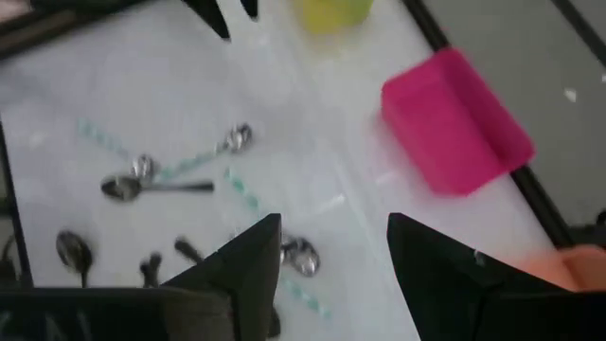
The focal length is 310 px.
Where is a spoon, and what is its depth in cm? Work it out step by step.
Location: (74, 252)
Edges: (59, 233), (88, 270)
Span in the image = sqrt((88 - 59)^2 + (270 - 233)^2) = 47 px
True span ≈ 6.9 cm
Distance = focal length * true span / span in the image = 310 * 6.9 / 47 = 45.5 cm
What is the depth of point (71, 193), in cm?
48.8
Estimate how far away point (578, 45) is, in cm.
138.9
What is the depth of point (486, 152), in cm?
45.2
